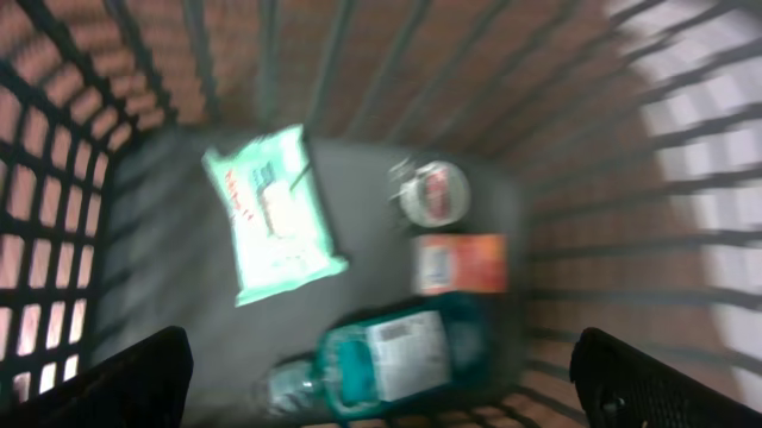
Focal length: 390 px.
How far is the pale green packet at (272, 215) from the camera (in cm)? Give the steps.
Actual size ≈ 13.0 cm
Edges: (252, 140), (293, 288)
Size in pixels = √((293 − 252)² + (288 − 140)²) = 154 px
Distance from the camera = focal length × actual size ÷ size in pixels = 390 × 13.0 ÷ 154 = 32.9 cm
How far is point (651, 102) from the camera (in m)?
0.249
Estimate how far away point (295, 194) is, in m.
0.334
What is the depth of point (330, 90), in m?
0.265
